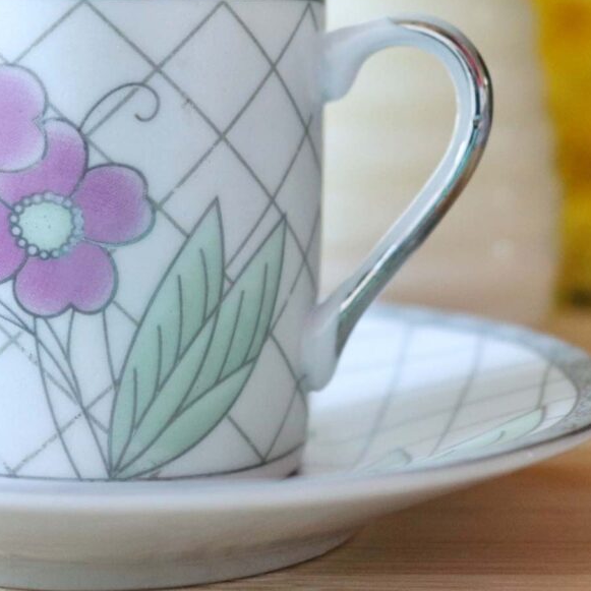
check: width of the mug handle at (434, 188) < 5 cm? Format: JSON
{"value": true}
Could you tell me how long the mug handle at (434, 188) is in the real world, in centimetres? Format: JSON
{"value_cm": 4.6}
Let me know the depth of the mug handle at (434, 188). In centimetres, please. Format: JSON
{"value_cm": 28.2}
